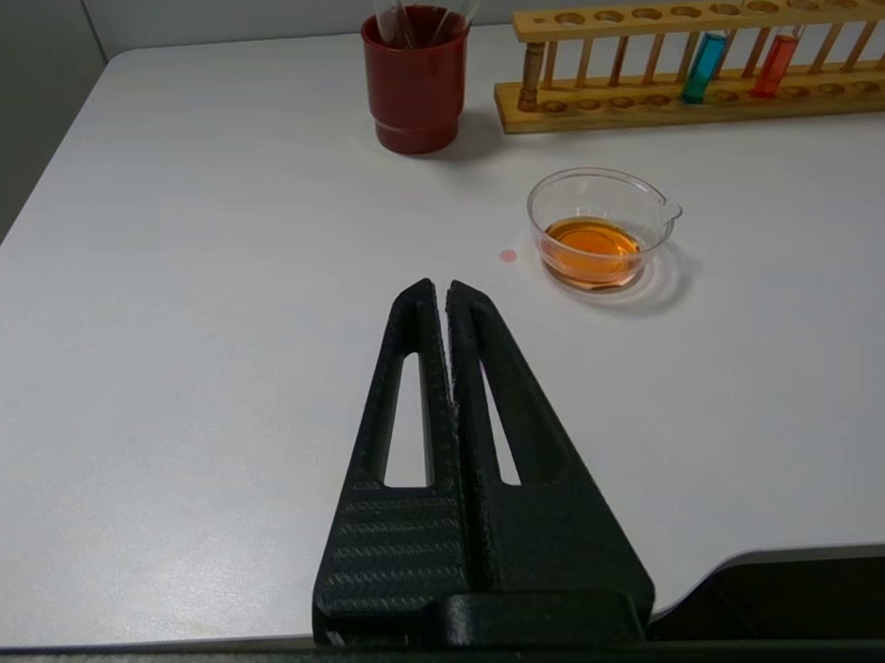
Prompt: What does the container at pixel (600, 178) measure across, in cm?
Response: 8.8 cm

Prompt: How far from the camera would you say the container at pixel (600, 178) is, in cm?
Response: 41.9 cm

